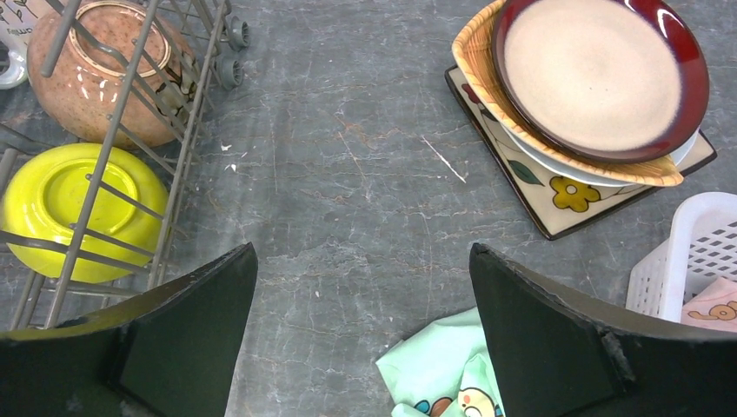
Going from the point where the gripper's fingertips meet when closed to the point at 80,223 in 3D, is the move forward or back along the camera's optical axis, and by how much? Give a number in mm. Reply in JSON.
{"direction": "forward", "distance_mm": 56}

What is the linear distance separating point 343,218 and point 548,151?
0.195m

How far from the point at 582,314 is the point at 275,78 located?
412mm

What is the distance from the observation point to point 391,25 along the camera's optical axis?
44.7 centimetres

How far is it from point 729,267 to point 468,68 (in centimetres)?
28.7

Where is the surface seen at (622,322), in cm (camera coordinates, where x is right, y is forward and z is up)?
(5.0, 7.3, -2.2)

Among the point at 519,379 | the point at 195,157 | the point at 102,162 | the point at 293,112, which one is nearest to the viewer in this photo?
the point at 519,379

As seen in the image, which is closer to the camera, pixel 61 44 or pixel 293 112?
pixel 61 44

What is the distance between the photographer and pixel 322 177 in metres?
0.389

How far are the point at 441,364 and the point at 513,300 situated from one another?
231 mm

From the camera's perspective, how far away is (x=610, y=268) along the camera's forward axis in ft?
1.197

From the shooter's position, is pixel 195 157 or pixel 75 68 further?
pixel 195 157

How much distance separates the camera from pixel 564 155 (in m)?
0.318

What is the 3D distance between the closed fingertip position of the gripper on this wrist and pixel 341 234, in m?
0.224

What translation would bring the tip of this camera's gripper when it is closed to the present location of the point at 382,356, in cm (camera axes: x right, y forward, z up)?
(1.6, 18.0, -11.2)

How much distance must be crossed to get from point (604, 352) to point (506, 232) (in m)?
0.323

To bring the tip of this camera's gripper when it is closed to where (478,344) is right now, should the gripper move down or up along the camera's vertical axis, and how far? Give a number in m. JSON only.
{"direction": "down", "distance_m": 0.095}

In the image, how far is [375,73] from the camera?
1.401 feet

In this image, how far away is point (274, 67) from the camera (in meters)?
0.428

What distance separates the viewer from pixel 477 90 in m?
0.305

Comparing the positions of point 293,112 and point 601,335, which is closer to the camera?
point 601,335

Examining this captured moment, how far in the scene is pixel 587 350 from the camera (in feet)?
0.232

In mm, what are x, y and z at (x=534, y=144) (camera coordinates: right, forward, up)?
(141, 313, 55)

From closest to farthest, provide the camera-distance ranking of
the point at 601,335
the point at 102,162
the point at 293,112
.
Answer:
the point at 601,335
the point at 102,162
the point at 293,112

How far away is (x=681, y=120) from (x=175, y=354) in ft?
1.392

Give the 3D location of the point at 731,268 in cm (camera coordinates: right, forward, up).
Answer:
(31.9, 32.7, -5.1)

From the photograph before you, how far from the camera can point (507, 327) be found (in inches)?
4.34
